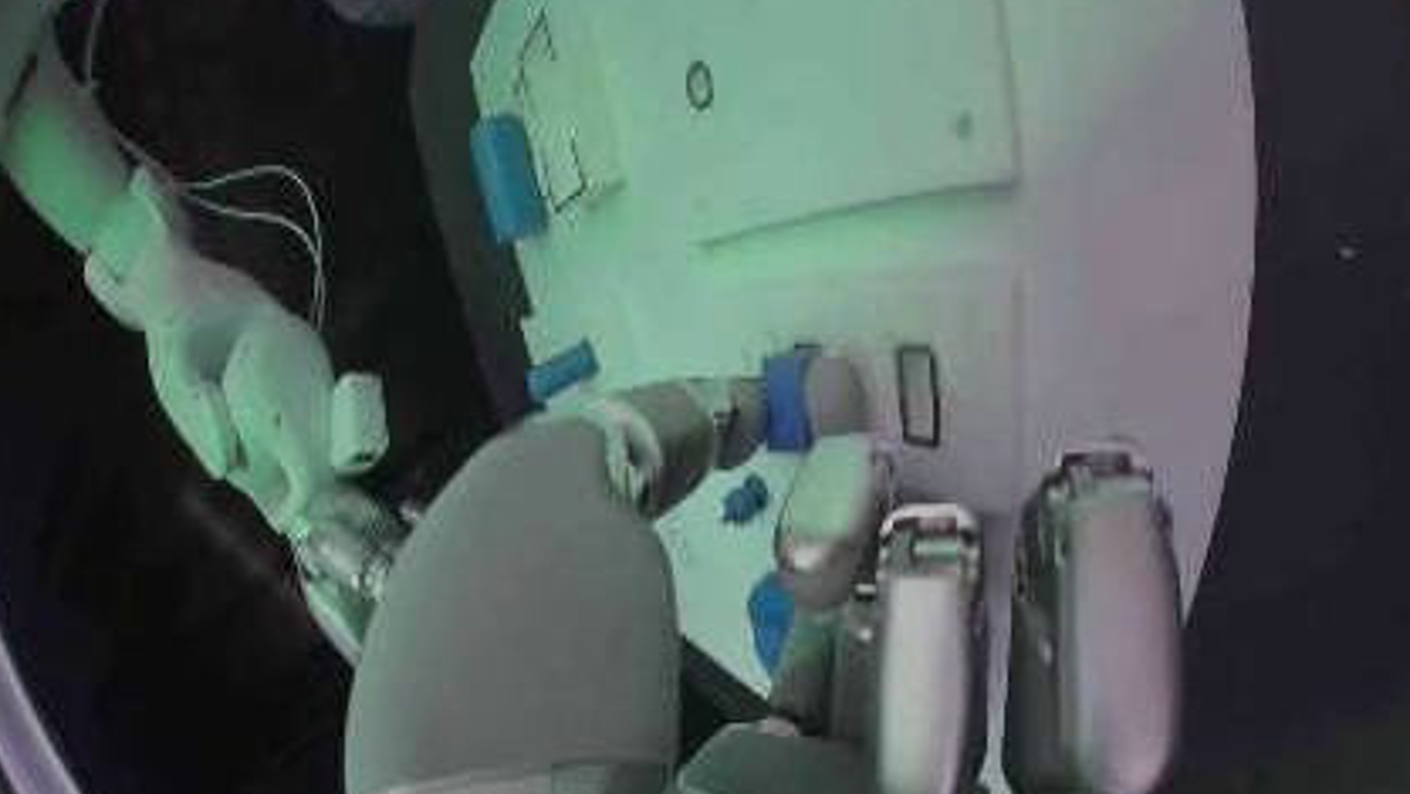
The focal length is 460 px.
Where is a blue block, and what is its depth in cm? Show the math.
Pixel: (502, 146)
Edges: (491, 116), (522, 234)
Apparent span = √((522 - 491)² + (234 - 116)²) = 122 px
Physical span ≈ 6.1 cm
Depth = focal length · physical span / apparent span = 460 · 6.1 / 122 = 23.0 cm
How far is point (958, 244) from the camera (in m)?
0.101
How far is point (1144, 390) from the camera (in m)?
0.081
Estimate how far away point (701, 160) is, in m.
0.143
